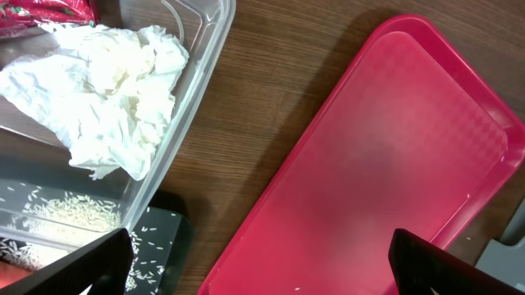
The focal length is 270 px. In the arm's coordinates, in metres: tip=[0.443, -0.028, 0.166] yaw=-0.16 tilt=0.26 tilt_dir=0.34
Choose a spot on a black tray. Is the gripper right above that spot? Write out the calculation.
Black tray: at (160, 245)
Going straight down, the gripper lands at: (221, 124)
Gap right in the picture ~ -0.070 m
Gap up in the picture ~ -0.126 m
Picture right, in the arm's axes = (cos(yaw), sin(yaw)) = (cos(-0.16), sin(-0.16)) = (0.987, -0.159)
Picture up, in the arm's axes = (-sin(yaw), cos(yaw)) = (0.159, 0.987)
Move = gap right * picture right + gap up * picture up = -0.070 * (0.987, -0.159) + (-0.126) * (0.159, 0.987) = (-0.089, -0.113) m
New position = tip + move = (0.443, -0.028) + (-0.089, -0.113) = (0.354, -0.141) m
Distance to move = sqrt((-0.089)**2 + (-0.113)**2) = 0.144 m
Lined up (within 0.02 m)? 0.144 >= 0.02, so no
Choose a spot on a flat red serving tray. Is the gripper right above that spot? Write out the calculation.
Flat red serving tray: at (394, 164)
Going straight down, the gripper lands at: (221, 124)
Gap right in the picture ~ 0.206 m
Gap up in the picture ~ -0.060 m
Picture right, in the arm's axes = (cos(yaw), sin(yaw)) = (cos(-0.16), sin(-0.16)) = (0.987, -0.159)
Picture up, in the arm's axes = (-sin(yaw), cos(yaw)) = (0.159, 0.987)
Move = gap right * picture right + gap up * picture up = 0.206 * (0.987, -0.159) + (-0.060) * (0.159, 0.987) = (0.194, -0.092) m
New position = tip + move = (0.443, -0.028) + (0.194, -0.092) = (0.637, -0.120) m
Distance to move = sqrt(0.194**2 + (-0.092)**2) = 0.215 m
Lined up (within 0.02 m)? 0.215 >= 0.02, so no
